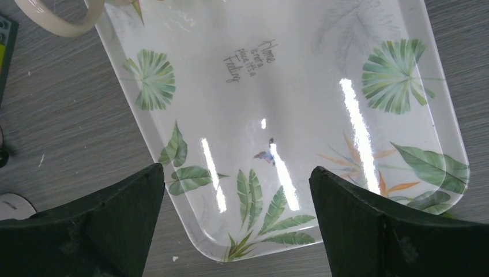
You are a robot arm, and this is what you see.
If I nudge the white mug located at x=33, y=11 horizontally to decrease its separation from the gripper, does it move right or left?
right

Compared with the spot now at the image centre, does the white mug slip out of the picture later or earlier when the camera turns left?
later

